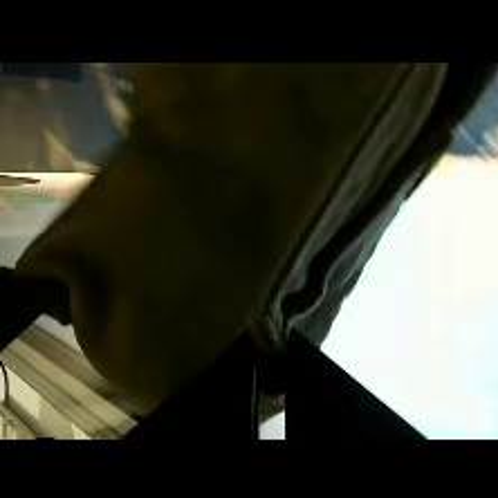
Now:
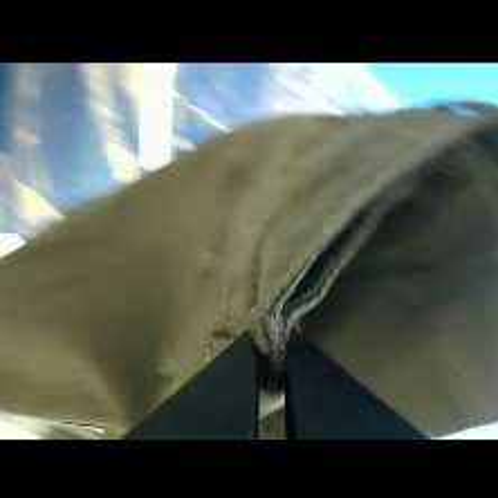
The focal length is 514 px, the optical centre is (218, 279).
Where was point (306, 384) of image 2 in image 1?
on the gripper
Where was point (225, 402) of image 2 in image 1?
on the gripper
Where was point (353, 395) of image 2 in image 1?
on the gripper
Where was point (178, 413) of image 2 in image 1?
on the gripper
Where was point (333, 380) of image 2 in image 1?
on the gripper
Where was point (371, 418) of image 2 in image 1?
on the gripper
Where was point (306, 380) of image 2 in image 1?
on the gripper
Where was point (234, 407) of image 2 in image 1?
on the gripper
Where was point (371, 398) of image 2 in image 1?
on the gripper
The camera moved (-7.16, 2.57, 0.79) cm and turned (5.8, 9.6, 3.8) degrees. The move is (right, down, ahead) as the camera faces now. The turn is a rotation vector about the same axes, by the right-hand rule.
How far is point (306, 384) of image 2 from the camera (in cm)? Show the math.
Same point in image 1: it moves with the camera, so can't triangulate
Depth by eye ≈ 12.3 cm
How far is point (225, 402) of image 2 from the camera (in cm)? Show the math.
Same point in image 1: it moves with the camera, so can't triangulate
Depth by eye ≈ 11.2 cm
